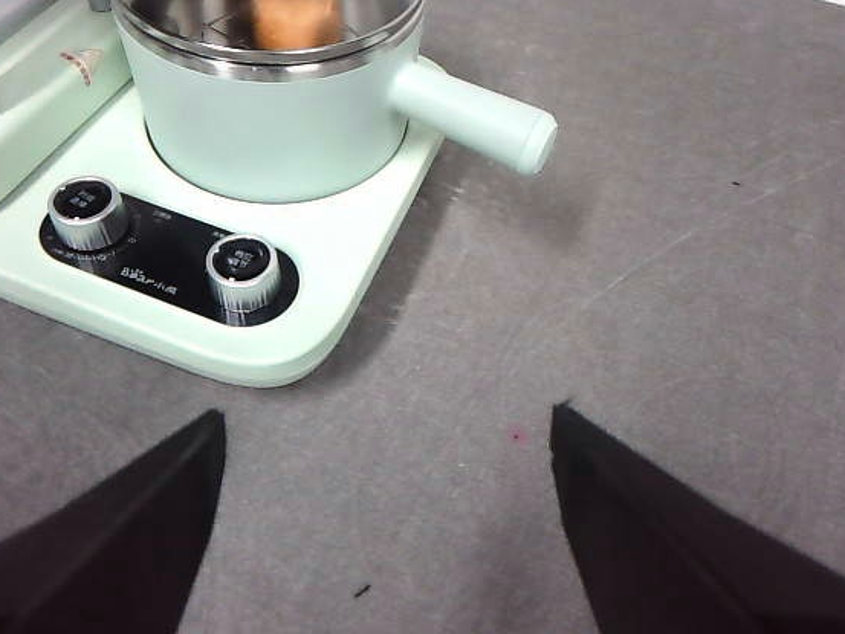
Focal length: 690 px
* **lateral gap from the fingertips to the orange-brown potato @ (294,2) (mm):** 45 left
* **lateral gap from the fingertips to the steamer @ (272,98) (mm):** 51 left
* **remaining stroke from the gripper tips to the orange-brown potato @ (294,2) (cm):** 26.0
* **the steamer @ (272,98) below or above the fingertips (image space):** above
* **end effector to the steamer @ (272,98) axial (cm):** 21.3
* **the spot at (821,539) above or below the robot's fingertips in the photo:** below
